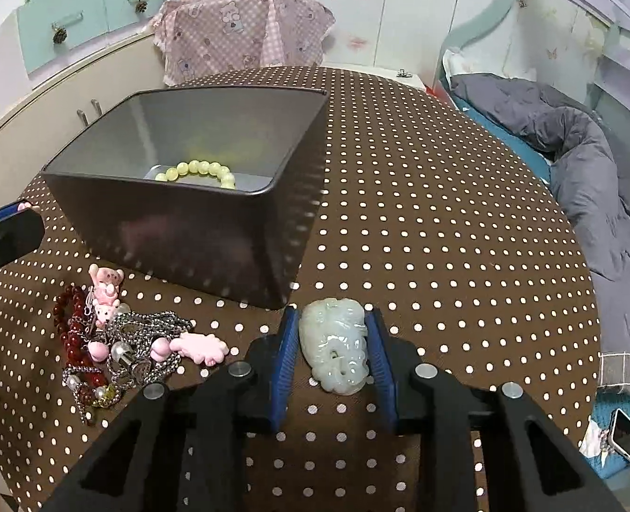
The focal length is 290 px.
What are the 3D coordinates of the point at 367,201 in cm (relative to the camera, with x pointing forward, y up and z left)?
(18.0, 3.5, -3.3)

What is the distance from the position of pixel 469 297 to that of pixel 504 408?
89mm

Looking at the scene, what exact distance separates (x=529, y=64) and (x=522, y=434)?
200.4 centimetres

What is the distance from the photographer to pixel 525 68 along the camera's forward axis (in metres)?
1.111

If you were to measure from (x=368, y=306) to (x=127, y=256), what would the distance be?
0.419 feet

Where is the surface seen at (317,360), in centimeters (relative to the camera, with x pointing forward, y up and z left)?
(11.4, -4.3, -0.1)

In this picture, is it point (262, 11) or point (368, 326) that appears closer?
point (368, 326)

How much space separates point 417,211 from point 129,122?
0.677 feet

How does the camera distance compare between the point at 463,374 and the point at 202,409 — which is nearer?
the point at 202,409

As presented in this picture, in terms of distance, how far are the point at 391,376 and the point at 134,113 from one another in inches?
8.47

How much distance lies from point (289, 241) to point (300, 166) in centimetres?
2.9

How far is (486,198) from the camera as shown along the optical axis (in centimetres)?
18.9

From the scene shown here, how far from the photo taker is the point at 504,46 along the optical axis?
1062 mm

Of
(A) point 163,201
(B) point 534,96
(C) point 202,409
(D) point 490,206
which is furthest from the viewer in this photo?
(B) point 534,96

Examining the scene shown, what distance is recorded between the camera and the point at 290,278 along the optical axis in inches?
5.11

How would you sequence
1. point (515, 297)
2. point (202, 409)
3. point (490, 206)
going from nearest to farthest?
point (202, 409)
point (515, 297)
point (490, 206)

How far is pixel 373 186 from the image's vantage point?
189 mm

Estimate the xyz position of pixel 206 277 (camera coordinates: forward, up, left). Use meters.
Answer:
(0.124, -0.010, 0.049)

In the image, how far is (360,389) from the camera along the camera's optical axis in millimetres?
110

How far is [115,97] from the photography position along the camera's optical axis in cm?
67.6

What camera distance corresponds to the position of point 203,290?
13.5 centimetres

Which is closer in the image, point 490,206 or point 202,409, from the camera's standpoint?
point 202,409

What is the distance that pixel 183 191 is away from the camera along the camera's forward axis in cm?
8.4
